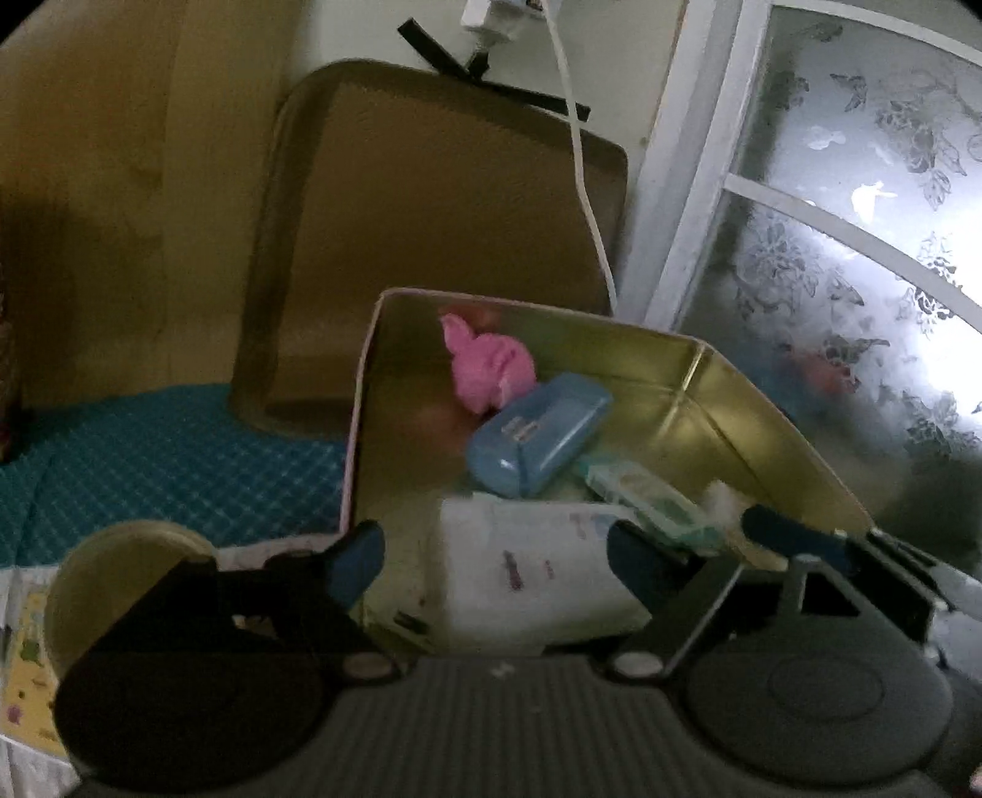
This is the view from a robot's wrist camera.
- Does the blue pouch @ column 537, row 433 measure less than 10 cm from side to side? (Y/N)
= Y
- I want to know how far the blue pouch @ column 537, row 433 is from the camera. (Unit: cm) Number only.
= 27
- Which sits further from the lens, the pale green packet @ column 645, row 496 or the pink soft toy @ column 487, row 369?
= pink soft toy
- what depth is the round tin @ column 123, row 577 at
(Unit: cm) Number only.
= 11
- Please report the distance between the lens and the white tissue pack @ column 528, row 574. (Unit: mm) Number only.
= 163
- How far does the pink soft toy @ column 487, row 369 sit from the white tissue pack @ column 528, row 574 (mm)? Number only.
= 166
